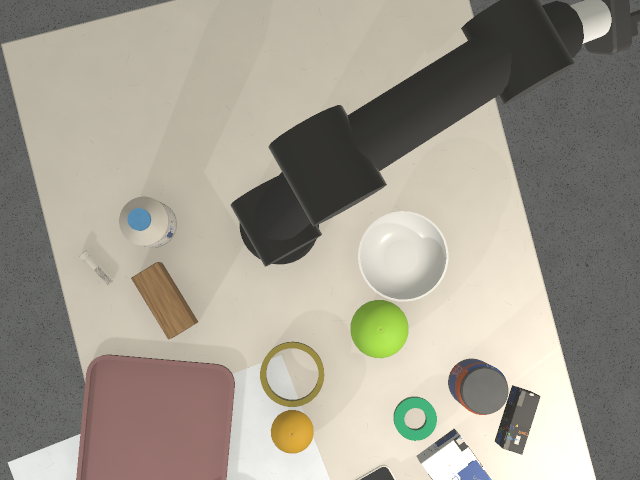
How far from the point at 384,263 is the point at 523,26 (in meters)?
0.546

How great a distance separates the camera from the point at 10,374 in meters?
2.355

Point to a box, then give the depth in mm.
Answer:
(517, 419), 1575 mm

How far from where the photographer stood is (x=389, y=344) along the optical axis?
5.191ft

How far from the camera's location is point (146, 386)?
5.402 ft

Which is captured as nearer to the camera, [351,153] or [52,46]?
[351,153]

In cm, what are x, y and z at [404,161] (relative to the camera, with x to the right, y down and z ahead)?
(12.4, -11.5, 166.3)

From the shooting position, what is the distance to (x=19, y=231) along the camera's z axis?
2.367 meters

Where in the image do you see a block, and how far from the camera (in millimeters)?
(164,300), 1600 millimeters

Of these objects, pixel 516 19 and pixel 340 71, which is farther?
pixel 340 71

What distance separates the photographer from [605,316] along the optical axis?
236.2 centimetres

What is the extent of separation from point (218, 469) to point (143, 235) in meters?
0.365

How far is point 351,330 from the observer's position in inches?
63.19

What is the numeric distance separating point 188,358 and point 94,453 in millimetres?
193

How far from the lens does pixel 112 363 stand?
64.87 inches

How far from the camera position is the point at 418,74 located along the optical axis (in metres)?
1.187

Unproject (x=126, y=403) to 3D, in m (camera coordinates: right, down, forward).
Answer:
(-0.281, 0.237, 1.646)

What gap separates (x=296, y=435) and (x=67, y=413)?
2.986 feet
